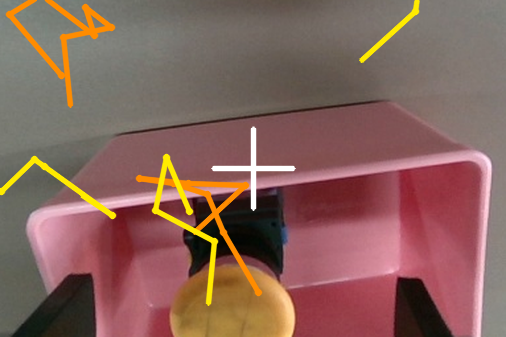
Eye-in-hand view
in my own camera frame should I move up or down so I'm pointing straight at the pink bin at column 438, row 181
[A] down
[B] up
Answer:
[B] up
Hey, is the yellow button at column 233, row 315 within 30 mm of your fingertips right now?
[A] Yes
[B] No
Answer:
[A] Yes
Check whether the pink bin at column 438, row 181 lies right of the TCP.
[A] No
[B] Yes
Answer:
[B] Yes
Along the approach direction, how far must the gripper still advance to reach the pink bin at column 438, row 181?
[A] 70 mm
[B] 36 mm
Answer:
[B] 36 mm
